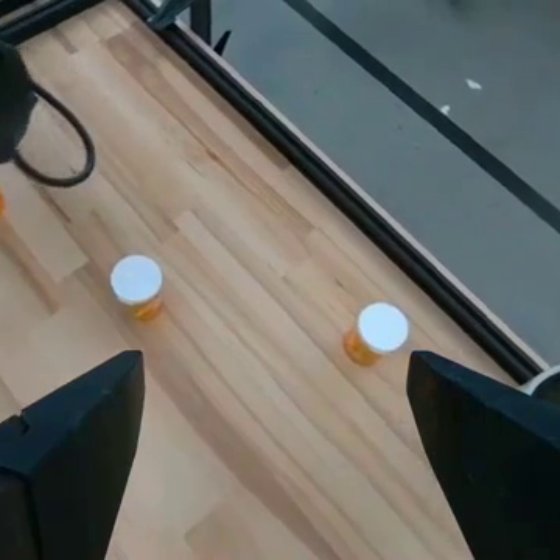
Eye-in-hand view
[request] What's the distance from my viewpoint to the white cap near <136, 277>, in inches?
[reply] It's about 17.9 in away.
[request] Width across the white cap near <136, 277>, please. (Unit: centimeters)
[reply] The white cap near <136, 277>: about 4.6 cm.
